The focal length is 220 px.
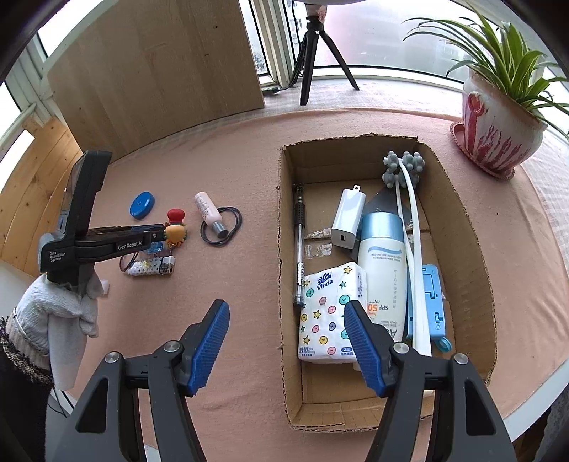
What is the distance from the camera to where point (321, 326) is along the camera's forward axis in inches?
5.95

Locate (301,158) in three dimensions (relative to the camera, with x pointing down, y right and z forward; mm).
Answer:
(-98, 17, 229)

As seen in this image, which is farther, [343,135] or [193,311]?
[343,135]

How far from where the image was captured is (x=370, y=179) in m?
0.248

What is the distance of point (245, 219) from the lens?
25.9 cm

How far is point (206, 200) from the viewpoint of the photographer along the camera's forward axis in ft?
0.852

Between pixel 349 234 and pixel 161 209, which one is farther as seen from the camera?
pixel 161 209

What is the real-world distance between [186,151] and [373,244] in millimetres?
362

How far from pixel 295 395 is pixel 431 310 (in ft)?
0.437

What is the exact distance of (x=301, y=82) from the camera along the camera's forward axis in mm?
418

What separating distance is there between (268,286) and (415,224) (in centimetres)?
15.1

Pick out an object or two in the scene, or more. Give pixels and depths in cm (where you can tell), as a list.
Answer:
- tissue pack [329,309]: 15.3 cm
- potted plant [498,124]
- tripod [313,53]
- cardboard box [466,227]: 14.8 cm

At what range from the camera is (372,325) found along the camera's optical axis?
0.086 meters

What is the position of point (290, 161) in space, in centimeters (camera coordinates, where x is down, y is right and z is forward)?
(-9.5, 0.5, 23.0)

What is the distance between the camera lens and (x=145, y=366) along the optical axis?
60 mm

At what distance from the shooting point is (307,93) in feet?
1.136

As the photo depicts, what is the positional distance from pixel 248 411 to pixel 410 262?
0.676 feet

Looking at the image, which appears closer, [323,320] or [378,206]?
[323,320]
